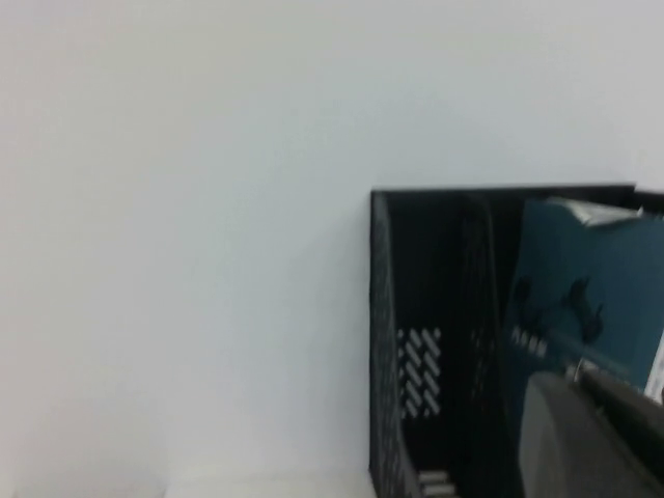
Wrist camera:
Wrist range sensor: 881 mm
Prompt: How much distance separates the camera from the spot at pixel [531, 464], in millimetres? Digits only.
Response: 107

Prompt: In this picture, how far from the camera is the point at [437, 312], in millimetres? Digits only.
Response: 585

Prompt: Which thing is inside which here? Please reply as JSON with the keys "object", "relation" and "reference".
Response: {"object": "dark blue item", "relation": "in", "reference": "black container"}

Prompt: distance from camera to the spot at pixel [229, 54], in millimetres? Digits only.
Response: 528

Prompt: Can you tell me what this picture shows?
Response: A black container with small slots in its side stands against a plain white background, with a dark blue item inside it and a blurry grey shape at the lower right.

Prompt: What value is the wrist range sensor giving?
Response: The wrist range sensor reads 881 mm.

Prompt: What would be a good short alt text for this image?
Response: A black slotted container holding a dark blue item in front of a white background.

